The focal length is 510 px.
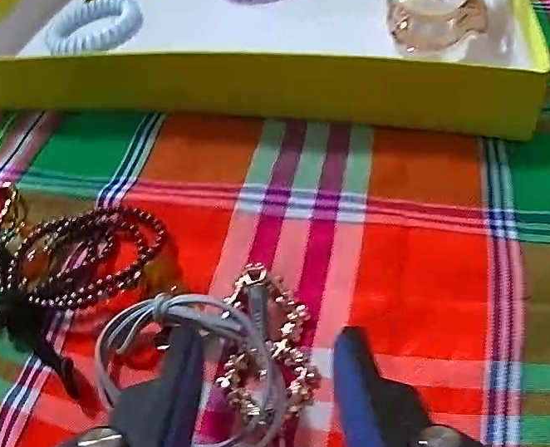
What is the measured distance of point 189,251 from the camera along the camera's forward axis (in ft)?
0.537

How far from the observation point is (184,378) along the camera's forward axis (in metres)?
0.095

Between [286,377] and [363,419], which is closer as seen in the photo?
[363,419]

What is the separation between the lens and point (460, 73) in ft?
0.531

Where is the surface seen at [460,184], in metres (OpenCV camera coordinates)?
(0.065, -0.013, 0.170)

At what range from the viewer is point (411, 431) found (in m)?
0.081

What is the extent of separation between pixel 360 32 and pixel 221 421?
18.3 cm

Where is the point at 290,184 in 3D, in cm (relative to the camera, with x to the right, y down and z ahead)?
(0.5, -1.3, 17.7)

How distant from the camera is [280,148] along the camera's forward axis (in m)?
0.189

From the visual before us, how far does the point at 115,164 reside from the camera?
0.638 ft

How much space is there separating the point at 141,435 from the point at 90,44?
219mm

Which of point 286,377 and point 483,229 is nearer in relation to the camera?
point 286,377

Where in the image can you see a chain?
(268, 356)

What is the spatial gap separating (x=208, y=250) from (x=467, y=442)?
10.6cm

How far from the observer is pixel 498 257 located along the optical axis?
5.92 inches

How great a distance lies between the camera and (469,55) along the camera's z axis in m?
0.212

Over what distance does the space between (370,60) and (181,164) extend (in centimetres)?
7.9

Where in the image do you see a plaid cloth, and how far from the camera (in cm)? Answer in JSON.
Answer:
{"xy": [434, 239], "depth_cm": 15.7}

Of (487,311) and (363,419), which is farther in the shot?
(487,311)
